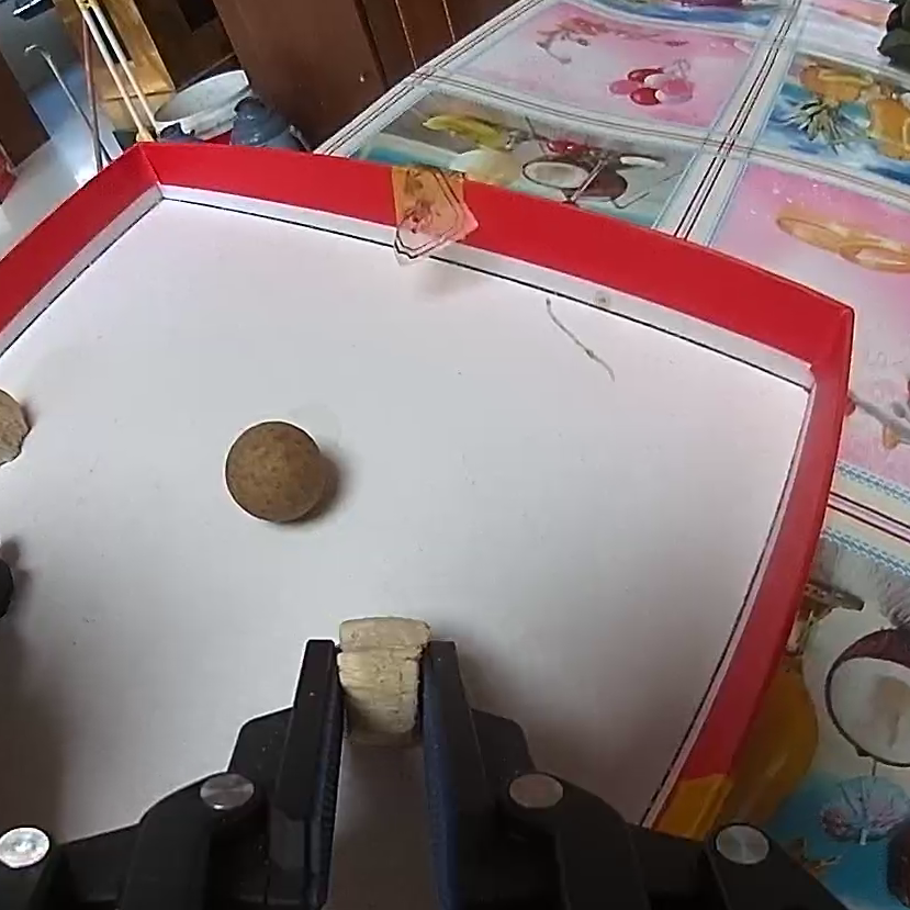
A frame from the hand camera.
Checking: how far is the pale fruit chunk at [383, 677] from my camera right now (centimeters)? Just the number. 11.3
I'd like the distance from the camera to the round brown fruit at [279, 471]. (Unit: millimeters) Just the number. 143
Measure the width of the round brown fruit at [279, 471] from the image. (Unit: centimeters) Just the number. 2.4
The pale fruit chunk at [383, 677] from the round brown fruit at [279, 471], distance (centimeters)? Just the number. 5.2
